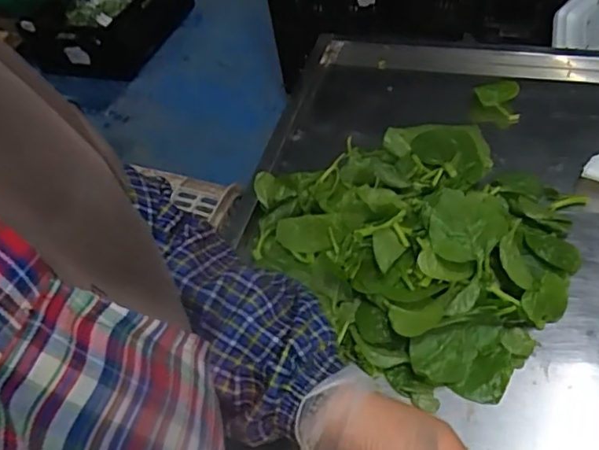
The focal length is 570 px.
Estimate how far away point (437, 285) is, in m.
0.55
